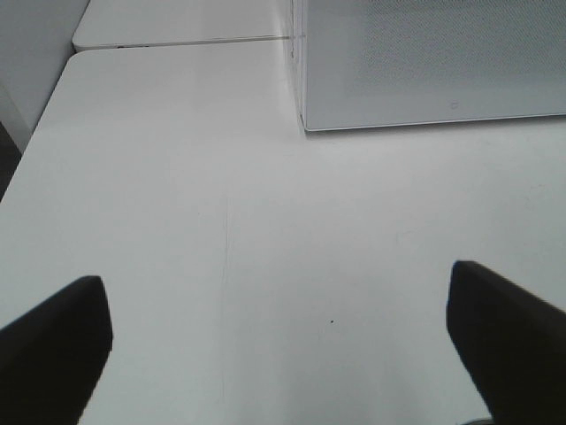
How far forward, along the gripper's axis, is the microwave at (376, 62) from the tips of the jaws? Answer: around 0.375 metres
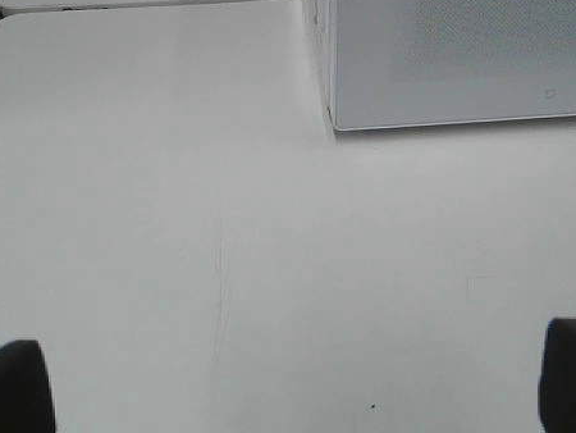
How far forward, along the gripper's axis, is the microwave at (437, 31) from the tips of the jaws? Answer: around 0.375 metres
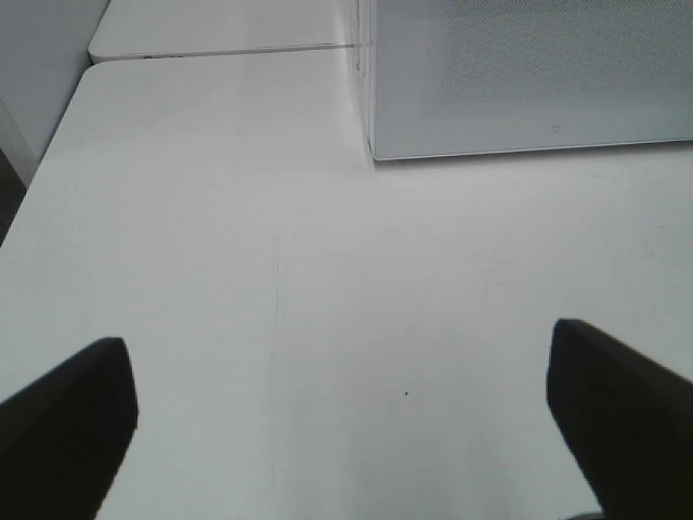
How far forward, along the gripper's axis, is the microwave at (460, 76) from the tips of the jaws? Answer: around 0.375 metres
